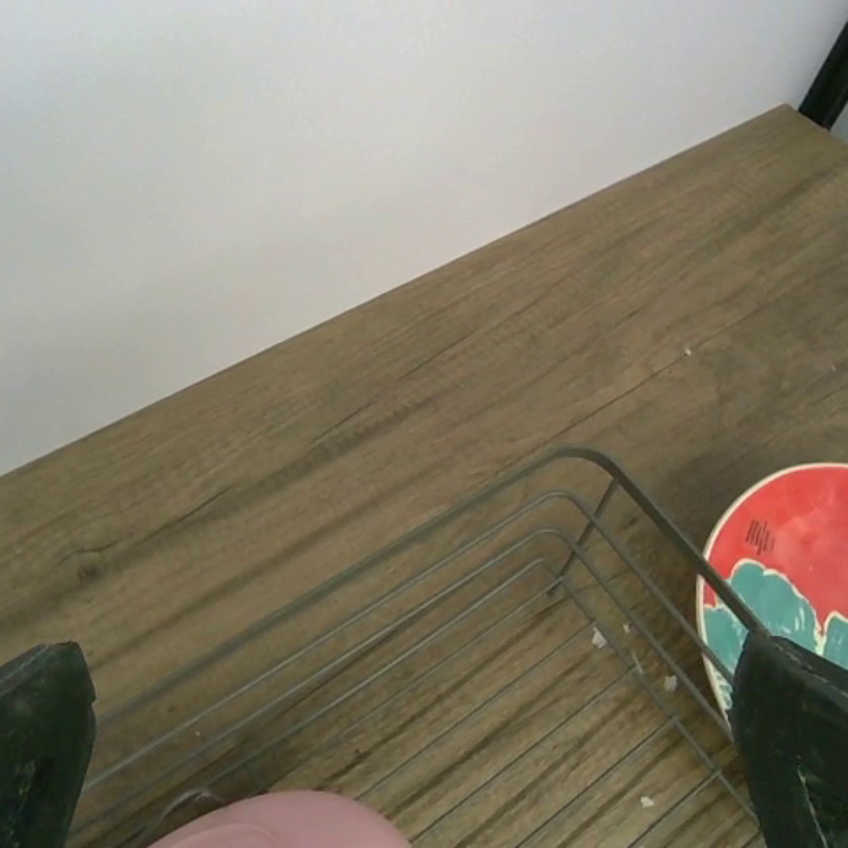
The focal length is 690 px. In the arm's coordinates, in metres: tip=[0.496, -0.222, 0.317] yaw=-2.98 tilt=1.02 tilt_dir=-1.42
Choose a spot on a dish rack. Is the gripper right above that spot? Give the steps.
Dish rack: pixel (492, 681)
Spot straight below the gripper: (400, 831)
Offset right in the picture: about 0.051 m
Offset up in the picture: about 0.072 m
Picture right, in the arm's axes = (cos(yaw), sin(yaw)) = (cos(-2.98), sin(-2.98)) = (-0.987, -0.161)
Picture up, in the arm's axes = (-sin(yaw), cos(yaw)) = (0.161, -0.987)
Move = offset right * picture right + offset up * picture up = 0.051 * (-0.987, -0.161) + 0.072 * (0.161, -0.987) = (-0.039, -0.079) m
New position = tip + move = (0.496, -0.222) + (-0.039, -0.079) = (0.457, -0.301) m
Length of the move = sqrt((-0.039)^2 + (-0.079)^2) = 0.088 m
Lined up (within 0.02 m)? 0.088 >= 0.02, so no
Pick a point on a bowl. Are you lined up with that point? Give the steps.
Bowl: pixel (845, 555)
Spot straight below the gripper: (400, 831)
Offset right in the picture: about 0.257 m
Offset up in the picture: about 0.132 m
Picture right, in the arm's axes = (cos(yaw), sin(yaw)) = (cos(-2.98), sin(-2.98)) = (-0.987, -0.161)
Picture up, in the arm's axes = (-sin(yaw), cos(yaw)) = (0.161, -0.987)
Move = offset right * picture right + offset up * picture up = 0.257 * (-0.987, -0.161) + 0.132 * (0.161, -0.987) = (-0.232, -0.172) m
New position = tip + move = (0.496, -0.222) + (-0.232, -0.172) = (0.264, -0.394) m
Length of the move = sqrt((-0.232)^2 + (-0.172)^2) = 0.289 m
Lined up (within 0.02 m)? 0.289 >= 0.02, so no
